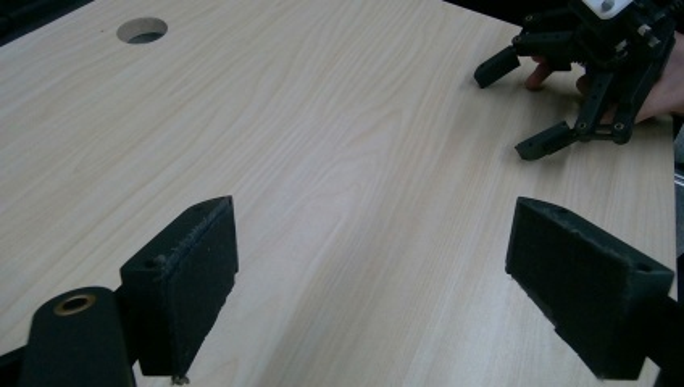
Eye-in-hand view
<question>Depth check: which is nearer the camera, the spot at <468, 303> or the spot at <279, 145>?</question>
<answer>the spot at <468, 303></answer>
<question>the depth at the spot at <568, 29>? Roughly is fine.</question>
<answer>~29 cm</answer>
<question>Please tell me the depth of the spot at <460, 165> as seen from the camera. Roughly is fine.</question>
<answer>~29 cm</answer>
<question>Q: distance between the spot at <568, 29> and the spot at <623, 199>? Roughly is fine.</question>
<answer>~15 cm</answer>
